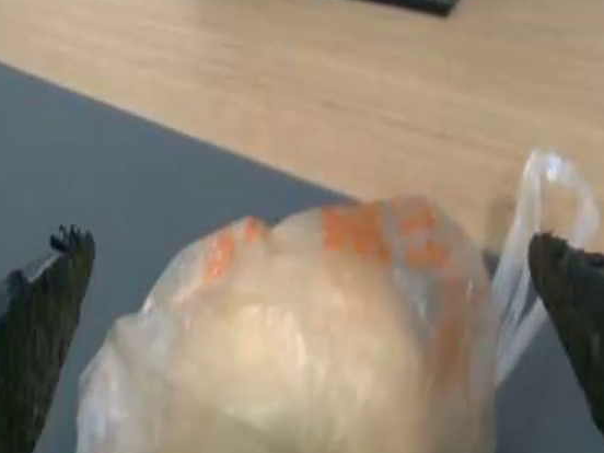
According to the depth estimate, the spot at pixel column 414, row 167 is 23.0 cm from the camera.
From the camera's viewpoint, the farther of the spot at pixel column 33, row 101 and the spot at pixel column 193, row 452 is the spot at pixel column 33, row 101.
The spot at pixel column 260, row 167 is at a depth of 23.5 cm.
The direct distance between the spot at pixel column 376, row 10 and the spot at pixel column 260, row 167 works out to 13.8 cm.
